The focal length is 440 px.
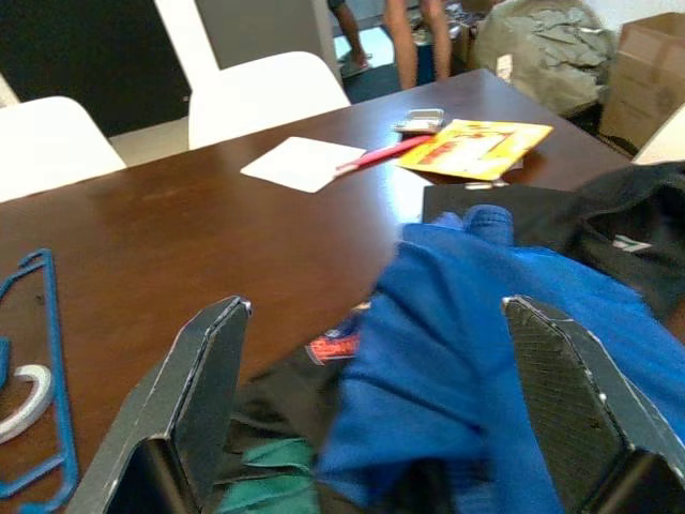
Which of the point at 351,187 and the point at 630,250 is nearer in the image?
the point at 630,250

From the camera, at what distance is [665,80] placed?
1.292 m

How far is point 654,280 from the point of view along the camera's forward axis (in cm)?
27.7

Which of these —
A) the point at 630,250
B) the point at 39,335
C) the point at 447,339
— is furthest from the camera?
the point at 39,335

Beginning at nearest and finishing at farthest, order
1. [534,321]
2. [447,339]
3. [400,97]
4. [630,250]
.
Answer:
[534,321] < [447,339] < [630,250] < [400,97]

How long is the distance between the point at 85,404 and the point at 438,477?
0.917 feet

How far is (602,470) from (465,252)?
16.5 cm

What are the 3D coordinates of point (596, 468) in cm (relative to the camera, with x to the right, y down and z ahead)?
(4.2, 3.6, 7.3)

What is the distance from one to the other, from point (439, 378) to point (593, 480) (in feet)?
0.422

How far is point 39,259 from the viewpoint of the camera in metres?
0.527

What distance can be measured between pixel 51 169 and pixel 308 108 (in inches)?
19.64

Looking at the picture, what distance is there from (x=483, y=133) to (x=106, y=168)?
2.147 ft

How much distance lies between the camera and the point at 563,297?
22.0cm

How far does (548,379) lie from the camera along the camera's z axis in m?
0.090

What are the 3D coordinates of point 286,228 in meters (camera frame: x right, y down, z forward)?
(-0.063, -0.026, 0.465)

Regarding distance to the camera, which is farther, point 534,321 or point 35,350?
point 35,350

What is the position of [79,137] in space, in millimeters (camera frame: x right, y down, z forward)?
(-484, -210, 793)

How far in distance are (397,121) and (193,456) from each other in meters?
0.591

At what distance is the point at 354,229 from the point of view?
0.436 metres

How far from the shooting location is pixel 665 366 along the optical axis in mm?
205

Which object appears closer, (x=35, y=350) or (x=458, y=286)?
(x=458, y=286)

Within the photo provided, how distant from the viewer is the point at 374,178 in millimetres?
506

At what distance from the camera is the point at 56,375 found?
0.362 meters
